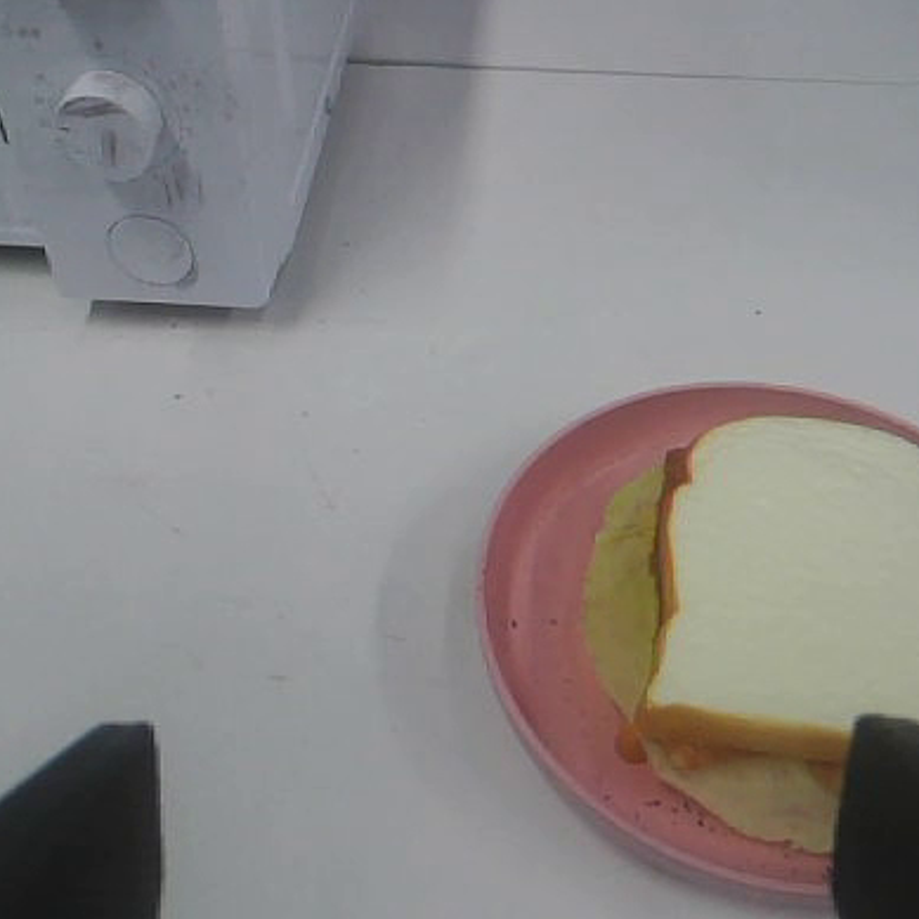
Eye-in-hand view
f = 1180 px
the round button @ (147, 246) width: 3.6 cm
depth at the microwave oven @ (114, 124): 44.2 cm
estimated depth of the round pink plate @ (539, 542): 44.3 cm
